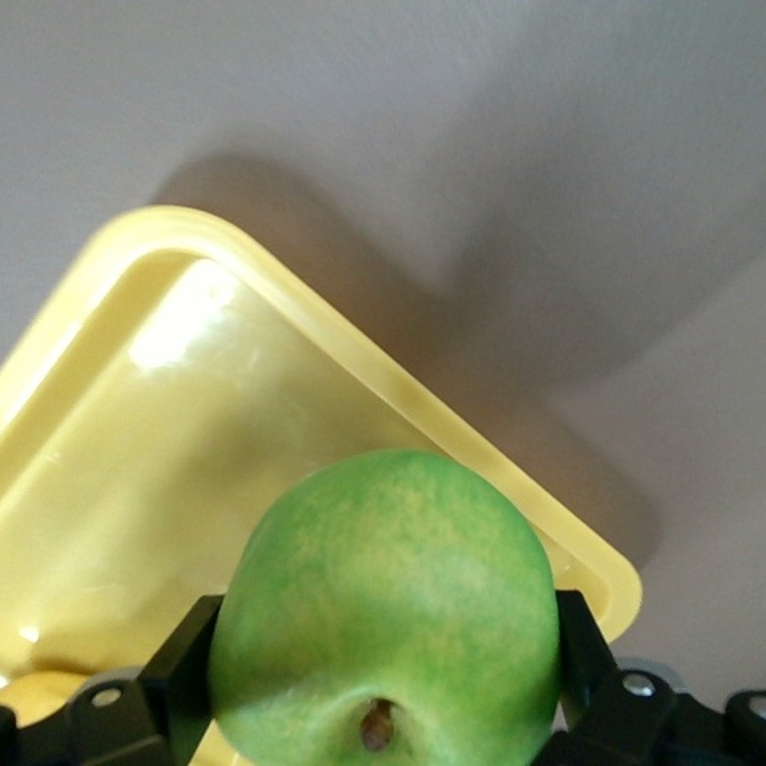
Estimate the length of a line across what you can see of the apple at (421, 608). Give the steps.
Real size ≈ 7.2 cm
Endpoints: (221, 608), (556, 608)
Size in the image = 556 - 221 = 335 px
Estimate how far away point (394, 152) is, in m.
0.20
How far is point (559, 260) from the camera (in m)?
0.22
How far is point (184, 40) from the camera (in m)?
0.19
